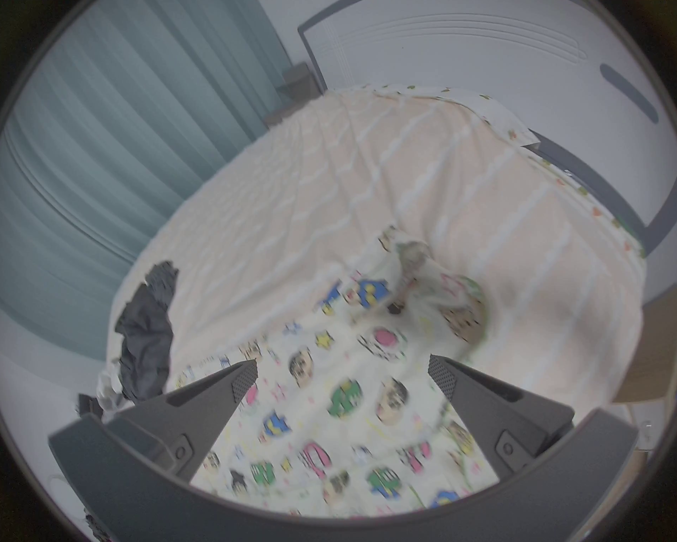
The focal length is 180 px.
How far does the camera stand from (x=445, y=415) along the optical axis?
0.426 ft

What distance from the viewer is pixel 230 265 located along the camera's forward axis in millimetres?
368

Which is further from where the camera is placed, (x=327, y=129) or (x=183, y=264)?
(x=183, y=264)

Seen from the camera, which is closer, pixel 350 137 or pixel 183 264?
pixel 350 137

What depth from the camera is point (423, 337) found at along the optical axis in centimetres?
17.3

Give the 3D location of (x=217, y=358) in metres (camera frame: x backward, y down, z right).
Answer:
(-0.262, 0.151, -0.208)

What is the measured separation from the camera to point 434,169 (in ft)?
0.734

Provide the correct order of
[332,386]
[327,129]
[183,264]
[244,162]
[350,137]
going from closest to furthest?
[332,386] < [350,137] < [327,129] < [183,264] < [244,162]

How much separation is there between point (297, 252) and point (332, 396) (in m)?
0.224

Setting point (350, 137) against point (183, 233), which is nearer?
point (350, 137)

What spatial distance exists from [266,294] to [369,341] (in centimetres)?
18.2

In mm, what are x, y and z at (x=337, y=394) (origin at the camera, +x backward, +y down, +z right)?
(-188, 143, -2)

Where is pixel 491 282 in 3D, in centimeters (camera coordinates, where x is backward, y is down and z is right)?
(-18.5, 1.4, 18.8)

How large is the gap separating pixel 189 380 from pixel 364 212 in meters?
0.440

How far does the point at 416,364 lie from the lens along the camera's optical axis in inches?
6.65

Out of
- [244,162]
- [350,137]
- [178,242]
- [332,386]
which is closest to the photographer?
[332,386]

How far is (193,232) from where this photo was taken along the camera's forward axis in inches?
21.44

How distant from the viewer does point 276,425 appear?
0.194 metres

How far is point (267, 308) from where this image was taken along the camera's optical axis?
0.910 feet

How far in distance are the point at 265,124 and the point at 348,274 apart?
54.82 inches

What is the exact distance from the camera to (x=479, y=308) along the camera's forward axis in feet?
0.463

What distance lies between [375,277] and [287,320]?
0.452 ft

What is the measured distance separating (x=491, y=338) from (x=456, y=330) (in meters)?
0.063
